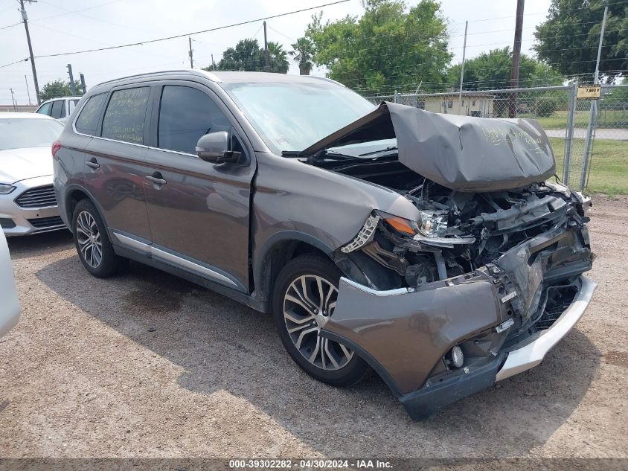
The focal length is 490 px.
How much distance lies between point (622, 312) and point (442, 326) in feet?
8.14

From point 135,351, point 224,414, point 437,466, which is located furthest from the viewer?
point 135,351

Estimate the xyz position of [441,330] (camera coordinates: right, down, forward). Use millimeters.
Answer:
(649, 484, 2509)

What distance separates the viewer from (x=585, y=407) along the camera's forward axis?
114 inches

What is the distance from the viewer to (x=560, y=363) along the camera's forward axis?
11.0ft

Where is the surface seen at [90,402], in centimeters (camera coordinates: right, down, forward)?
(-143, 107, 315)

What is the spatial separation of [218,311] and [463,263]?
8.03 feet

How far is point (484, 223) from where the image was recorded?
9.37ft

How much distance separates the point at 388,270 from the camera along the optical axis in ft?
9.28

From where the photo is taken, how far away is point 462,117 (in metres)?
3.17

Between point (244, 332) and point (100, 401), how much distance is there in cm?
122

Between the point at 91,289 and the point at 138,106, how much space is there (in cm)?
197

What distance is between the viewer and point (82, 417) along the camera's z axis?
3.00 m

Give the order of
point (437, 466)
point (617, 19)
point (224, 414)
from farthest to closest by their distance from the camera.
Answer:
point (617, 19) → point (224, 414) → point (437, 466)

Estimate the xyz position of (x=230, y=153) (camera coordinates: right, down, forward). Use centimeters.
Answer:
(-58, -56, 339)

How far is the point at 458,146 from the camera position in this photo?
116 inches

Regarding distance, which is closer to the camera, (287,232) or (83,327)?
(287,232)

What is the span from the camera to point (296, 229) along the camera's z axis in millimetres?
3090

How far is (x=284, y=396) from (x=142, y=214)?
2.20 meters

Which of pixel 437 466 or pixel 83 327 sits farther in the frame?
pixel 83 327

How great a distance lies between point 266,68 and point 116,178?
36705 millimetres

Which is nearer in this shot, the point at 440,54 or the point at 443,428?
the point at 443,428

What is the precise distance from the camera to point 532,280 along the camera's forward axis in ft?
9.19
